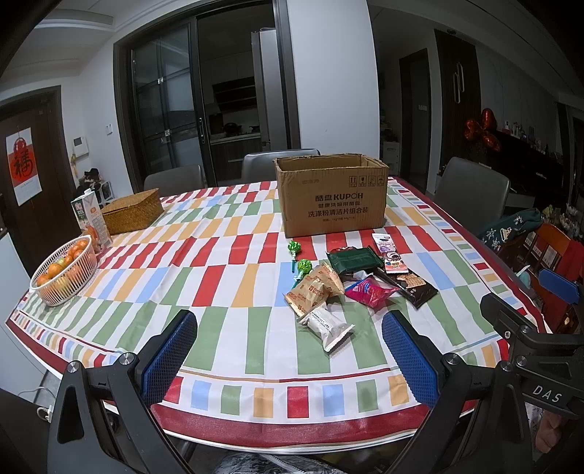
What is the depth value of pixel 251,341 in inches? roughly 10.9 inches
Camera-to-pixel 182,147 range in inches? roughly 64.1 inches
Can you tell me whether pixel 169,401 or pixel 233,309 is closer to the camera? pixel 169,401
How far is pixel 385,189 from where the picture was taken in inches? roughly 17.5 inches
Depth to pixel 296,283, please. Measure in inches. roughly 14.4 inches
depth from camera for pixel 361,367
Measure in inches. roughly 9.0 inches
